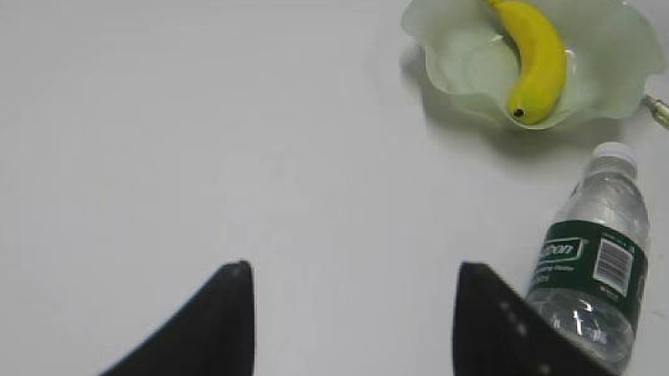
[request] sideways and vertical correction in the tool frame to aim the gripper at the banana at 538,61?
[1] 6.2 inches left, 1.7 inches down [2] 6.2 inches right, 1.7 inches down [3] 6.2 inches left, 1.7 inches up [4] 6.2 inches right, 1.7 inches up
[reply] 2
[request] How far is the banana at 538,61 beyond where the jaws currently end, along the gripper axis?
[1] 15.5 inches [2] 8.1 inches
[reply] 1
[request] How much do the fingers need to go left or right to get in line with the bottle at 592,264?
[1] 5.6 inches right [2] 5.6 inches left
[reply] 1
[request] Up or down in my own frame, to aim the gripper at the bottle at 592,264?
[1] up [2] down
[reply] 2
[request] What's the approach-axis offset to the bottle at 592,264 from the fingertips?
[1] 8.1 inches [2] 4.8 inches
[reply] 1
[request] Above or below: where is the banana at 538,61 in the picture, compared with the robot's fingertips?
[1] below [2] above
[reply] 2
